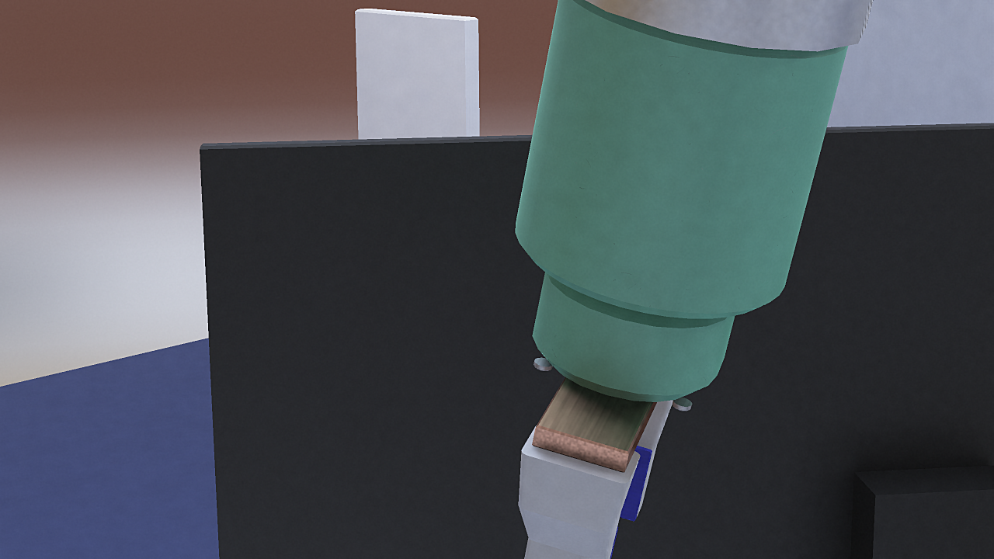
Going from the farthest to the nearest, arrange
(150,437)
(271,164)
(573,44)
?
(150,437) → (271,164) → (573,44)

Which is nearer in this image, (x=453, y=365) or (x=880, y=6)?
(x=453, y=365)

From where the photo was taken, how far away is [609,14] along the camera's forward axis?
40.5cm

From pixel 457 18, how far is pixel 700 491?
8.034ft

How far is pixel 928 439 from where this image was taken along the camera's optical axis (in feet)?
2.19

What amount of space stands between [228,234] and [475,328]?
0.10m

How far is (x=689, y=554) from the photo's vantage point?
0.67 metres

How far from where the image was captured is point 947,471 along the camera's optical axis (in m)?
0.66

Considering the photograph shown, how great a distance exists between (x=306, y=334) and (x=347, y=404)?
0.03 metres

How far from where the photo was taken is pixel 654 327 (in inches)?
16.99

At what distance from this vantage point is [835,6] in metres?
0.40

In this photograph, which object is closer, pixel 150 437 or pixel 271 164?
pixel 271 164

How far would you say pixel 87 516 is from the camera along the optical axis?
390.1 cm

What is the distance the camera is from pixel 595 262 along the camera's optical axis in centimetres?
42.3

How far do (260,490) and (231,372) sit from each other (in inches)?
1.82

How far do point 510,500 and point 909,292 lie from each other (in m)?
0.17

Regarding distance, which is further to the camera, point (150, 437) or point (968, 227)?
point (150, 437)

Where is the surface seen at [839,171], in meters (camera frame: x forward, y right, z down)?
(0.637, 0.124, -0.039)

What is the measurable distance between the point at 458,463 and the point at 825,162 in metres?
0.17

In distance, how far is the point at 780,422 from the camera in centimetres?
65.7

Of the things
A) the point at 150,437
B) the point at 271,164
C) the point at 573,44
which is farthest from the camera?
the point at 150,437

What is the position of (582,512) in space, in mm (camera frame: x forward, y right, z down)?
(427, 21, 57)

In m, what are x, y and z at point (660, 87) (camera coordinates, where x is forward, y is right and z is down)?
(0.402, 0.037, -0.044)
